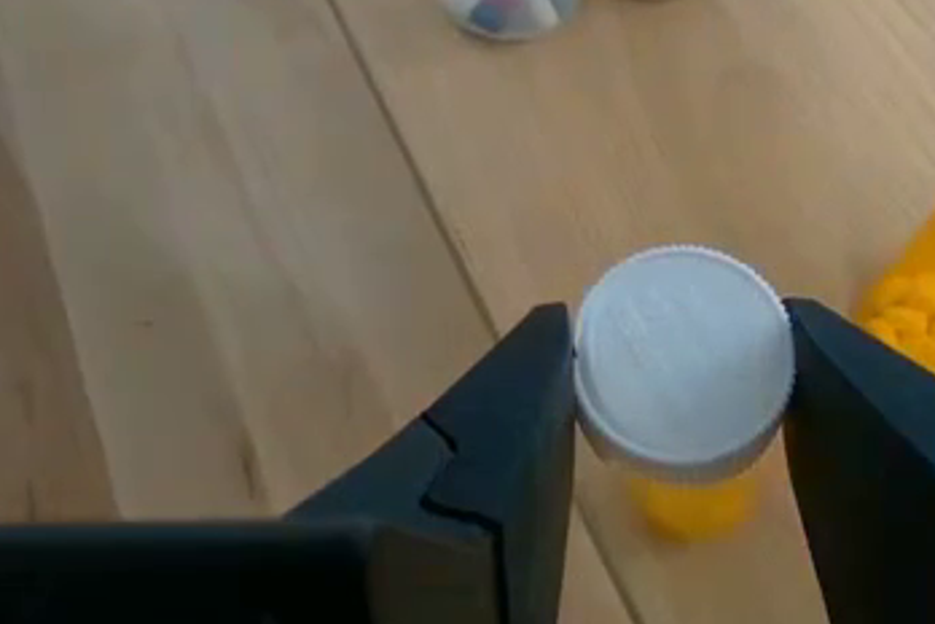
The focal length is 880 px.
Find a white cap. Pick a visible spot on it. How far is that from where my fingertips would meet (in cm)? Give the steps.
Where the fingertips would meet: pixel (683, 338), depth: about 10.9 cm
White cap: pixel (681, 353), depth: about 9.7 cm
Forward = object depth - fingertip depth = 9.7 - 10.9 = -1.2 cm
Right of the fingertips: about -0.1 cm
Down from the fingertips: about 0.0 cm
Total distance = sqrt(forward^2 + right^2 + down^2) = sqrt((-1.2)^2 + (-0.1)^2 + 0.0^2) = 1.2 cm
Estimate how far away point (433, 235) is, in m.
0.332
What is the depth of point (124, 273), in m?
0.315
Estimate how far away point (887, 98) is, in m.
0.197
